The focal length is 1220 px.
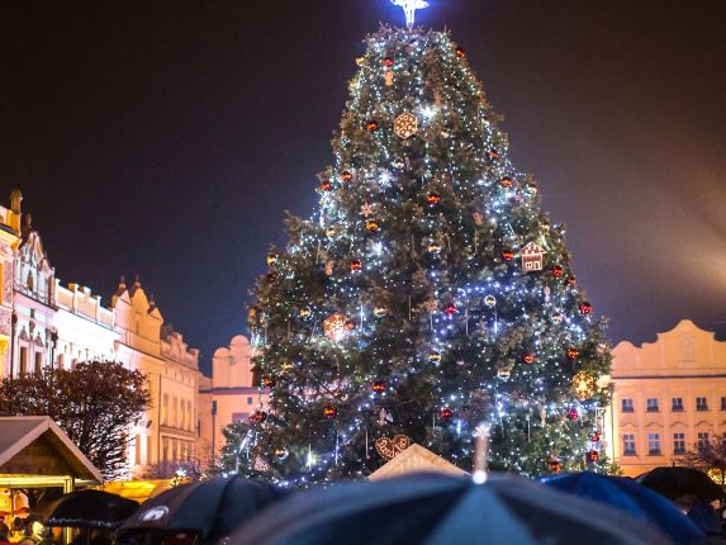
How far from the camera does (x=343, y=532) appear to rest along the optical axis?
8.97ft

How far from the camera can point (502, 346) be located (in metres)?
18.6

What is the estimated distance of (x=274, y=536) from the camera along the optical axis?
2.77 metres

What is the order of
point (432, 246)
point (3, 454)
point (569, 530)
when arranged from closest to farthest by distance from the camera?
point (569, 530) < point (3, 454) < point (432, 246)

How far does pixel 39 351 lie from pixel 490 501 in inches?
1991

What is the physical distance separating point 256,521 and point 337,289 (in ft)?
54.6

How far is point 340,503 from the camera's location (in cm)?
284

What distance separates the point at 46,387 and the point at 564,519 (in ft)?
131

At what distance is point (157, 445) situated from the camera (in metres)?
71.4

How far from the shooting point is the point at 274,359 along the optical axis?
19.8 meters

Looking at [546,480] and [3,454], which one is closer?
[546,480]

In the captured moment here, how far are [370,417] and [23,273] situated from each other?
1345 inches

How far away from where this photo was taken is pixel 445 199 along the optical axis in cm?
1916

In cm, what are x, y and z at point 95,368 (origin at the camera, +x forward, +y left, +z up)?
(4294, 937, -336)

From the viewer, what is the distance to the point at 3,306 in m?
46.4

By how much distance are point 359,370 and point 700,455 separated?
4527cm

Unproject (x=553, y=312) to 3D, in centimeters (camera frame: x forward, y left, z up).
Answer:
(1996, -311, -65)

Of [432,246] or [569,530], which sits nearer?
[569,530]

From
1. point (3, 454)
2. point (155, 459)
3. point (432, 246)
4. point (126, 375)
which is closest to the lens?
point (3, 454)

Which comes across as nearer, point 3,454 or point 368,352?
point 3,454

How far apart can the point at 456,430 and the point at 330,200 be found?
4.26m

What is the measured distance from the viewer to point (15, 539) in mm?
14878

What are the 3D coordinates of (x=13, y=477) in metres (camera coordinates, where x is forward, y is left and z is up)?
(16.91, 4.83, -2.83)
